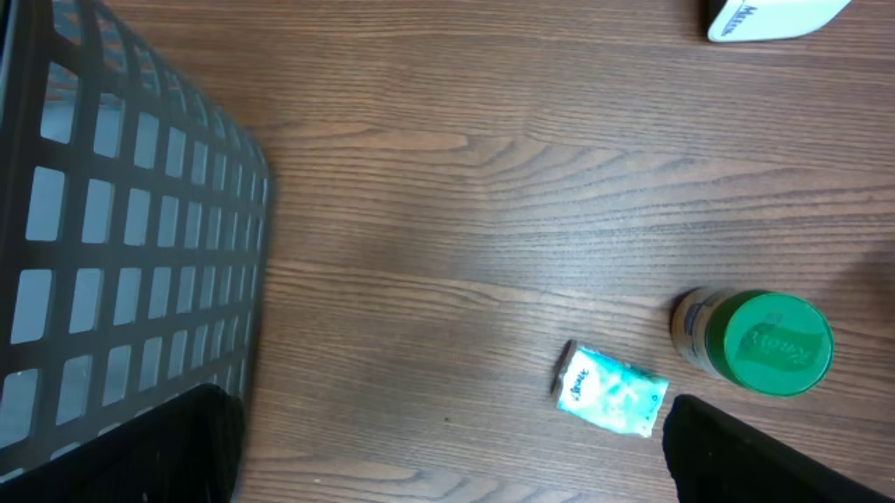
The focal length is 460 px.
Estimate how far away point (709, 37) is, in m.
0.36
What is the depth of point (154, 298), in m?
0.23
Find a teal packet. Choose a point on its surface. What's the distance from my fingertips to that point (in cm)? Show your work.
Where the fingertips would meet: at (445, 413), depth ≈ 9.5 cm
Teal packet: at (610, 393), depth ≈ 34.3 cm
Forward = object depth - fingertip depth = 34.3 - 9.5 = 24.8 cm
Right of the fingertips ≈ 12.3 cm
Down from the fingertips ≈ 7.3 cm
Straight-line distance = √(forward² + right² + down²) = √(24.8² + 12.3² + 7.3²) = 28.6 cm
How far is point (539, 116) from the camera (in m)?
0.38
